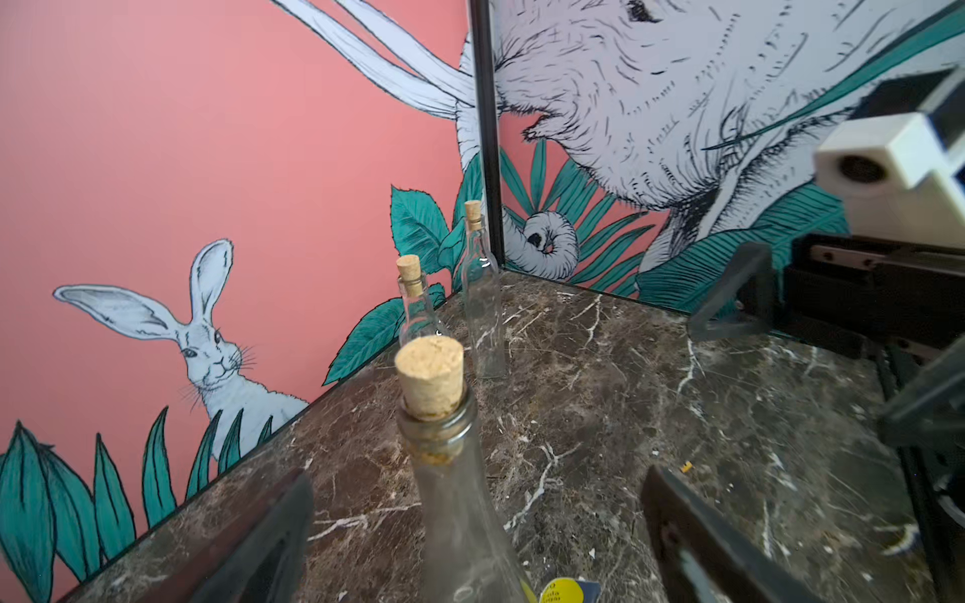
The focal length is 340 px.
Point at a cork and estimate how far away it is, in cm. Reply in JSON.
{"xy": [430, 357], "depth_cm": 10.8}
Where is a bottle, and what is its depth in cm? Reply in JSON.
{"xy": [480, 269], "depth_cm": 48.0}
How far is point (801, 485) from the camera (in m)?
0.379
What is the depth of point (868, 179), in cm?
16.4
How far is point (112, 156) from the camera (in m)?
0.360
